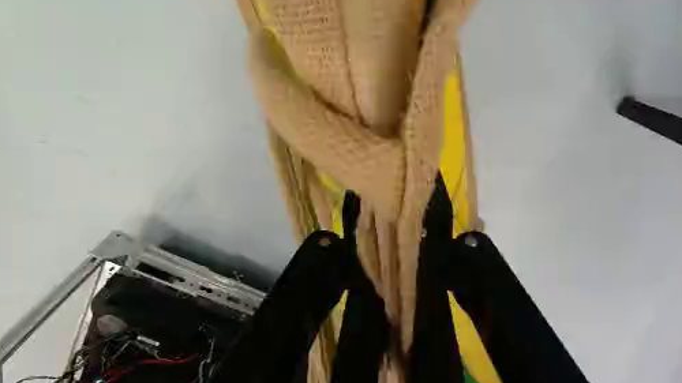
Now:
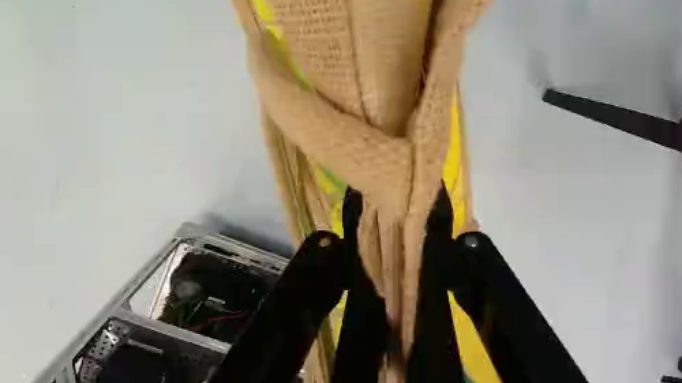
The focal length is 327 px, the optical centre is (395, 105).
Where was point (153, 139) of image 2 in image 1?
[74, 117]
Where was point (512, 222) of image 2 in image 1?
[545, 260]
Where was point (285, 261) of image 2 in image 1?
[248, 289]
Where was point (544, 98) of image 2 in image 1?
[620, 110]
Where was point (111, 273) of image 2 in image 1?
[33, 274]
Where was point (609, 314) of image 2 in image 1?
[638, 366]
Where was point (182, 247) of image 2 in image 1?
[107, 267]
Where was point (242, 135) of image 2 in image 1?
[195, 122]
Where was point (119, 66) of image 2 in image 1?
[22, 10]
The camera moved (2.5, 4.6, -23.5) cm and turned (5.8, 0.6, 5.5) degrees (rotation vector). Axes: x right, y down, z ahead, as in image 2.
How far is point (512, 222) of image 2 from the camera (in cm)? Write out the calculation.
Match in image 1: (545, 260)
Lens distortion: small
With the camera's turn undone = (545, 260) rotated by (-5.8, -0.6, -5.5) degrees = (565, 286)
Shift in y = 286 - 222 = 64 px
Pixels from centre = 286 - 105 = 181 px
Depth = (focal length * move down - pixels from centre * move ahead) / shift = (327 * 4.6 - 181 * (-23.5)) / 64 = (1504.2 - (-4253.5)) / 64 = 5757.7 / 64 = 90.0 cm
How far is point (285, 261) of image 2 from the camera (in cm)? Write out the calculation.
Match in image 1: (248, 289)
Lens distortion: small
With the camera's turn undone = (248, 289) rotated by (-5.8, -0.6, -5.5) degrees = (255, 351)
Shift in y = 351 - 261 = 90 px
Pixels from centre = 351 - 105 = 246 px
Depth = (focal length * move down - pixels from centre * move ahead) / shift = (327 * 4.6 - 246 * (-23.5)) / 90 = (1504.2 - (-5781)) / 90 = 7285.2 / 90 = 80.9 cm
